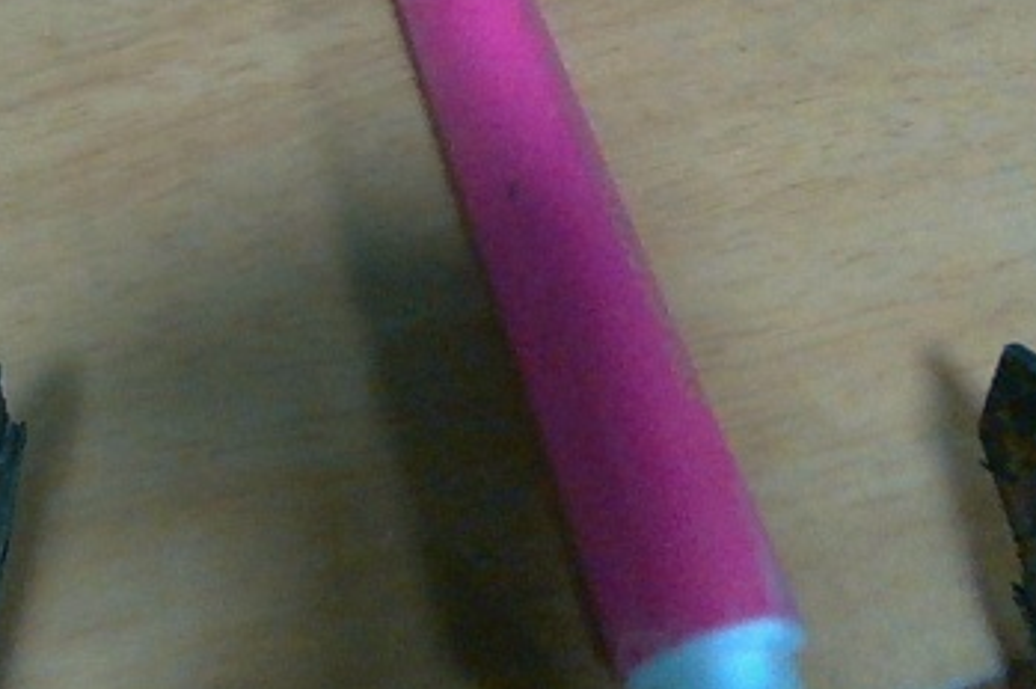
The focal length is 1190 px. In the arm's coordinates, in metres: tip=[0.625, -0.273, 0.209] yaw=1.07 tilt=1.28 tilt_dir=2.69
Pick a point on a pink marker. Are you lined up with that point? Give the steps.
Pink marker: pixel (696, 613)
Where the gripper would land, going straight down: (478, 500)
Offset right in the picture ≈ 0.018 m
Offset up in the picture ≈ -0.015 m
Picture right, in the arm's axes = (cos(yaw), sin(yaw)) = (cos(1.07), sin(1.07)) = (0.480, 0.877)
Picture up, in the arm's axes = (-sin(yaw), cos(yaw)) = (-0.877, 0.480)
Move = offset right × picture right + offset up × picture up = 0.018 × (0.480, 0.877) + (-0.015) × (-0.877, 0.480) = (0.022, 0.009) m
Goal = tip + move = (0.625, -0.273) + (0.022, 0.009) = (0.647, -0.264) m
Length of the move = √(0.022² + 0.009²) = 0.024 m
Lined up (within 0.02 m)? 0.024 ≥ 0.02, so no
